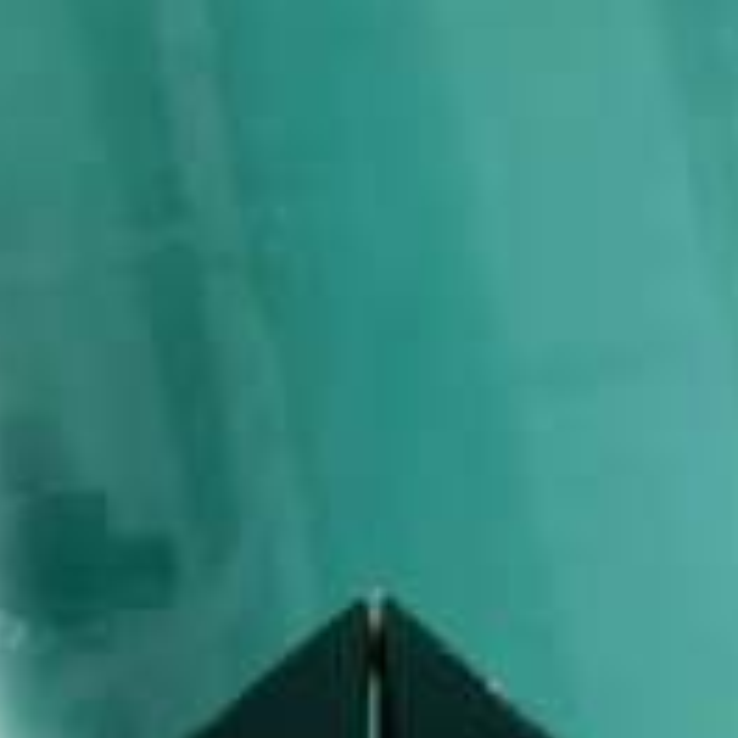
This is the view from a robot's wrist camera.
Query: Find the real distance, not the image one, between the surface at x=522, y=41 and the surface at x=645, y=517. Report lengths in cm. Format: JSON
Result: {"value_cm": 17.0}
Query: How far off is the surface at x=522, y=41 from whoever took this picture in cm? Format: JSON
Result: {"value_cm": 47.1}
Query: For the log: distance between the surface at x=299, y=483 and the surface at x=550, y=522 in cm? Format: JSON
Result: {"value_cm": 8.7}
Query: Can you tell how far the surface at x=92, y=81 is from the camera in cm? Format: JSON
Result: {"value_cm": 43.6}
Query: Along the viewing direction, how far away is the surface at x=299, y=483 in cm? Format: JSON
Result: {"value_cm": 43.4}
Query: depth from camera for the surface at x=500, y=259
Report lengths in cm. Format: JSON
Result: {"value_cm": 46.0}
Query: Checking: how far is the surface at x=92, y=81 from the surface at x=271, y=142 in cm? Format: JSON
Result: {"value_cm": 6.0}
